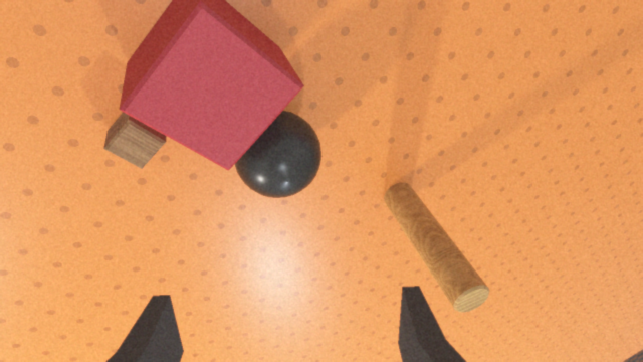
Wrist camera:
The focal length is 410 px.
What distance is there between the ball located at x=281, y=158 and the cube located at x=133, y=140, in mm? A rough figure will do. Digits only.
66
Tell me the distance from the viewpoint to the cube located at x=133, y=140. (in mm) A rough figure will do. Digits only.
181
Find the distance between the ball located at x=281, y=158 and the camera. (in mm) A rough figure will do. Digits only.
183
Please compare the block located at x=208, y=79 and pixel x=403, y=234 and say which is nearer to the camera.
block located at x=208, y=79
What's the depth to the cylinder located at x=436, y=249, in mm? A rough figure will do. Digits only.
226
Out of pixel x=446, y=199 and pixel x=143, y=229, which is closer in?
pixel x=143, y=229
please estimate depth for pixel x=255, y=275
(in mm) A rough figure will do. Digits only.
284
What's the spatial distance between pixel x=403, y=234 and pixel x=83, y=57, in mm? A rough figure will do. Digits only.
227
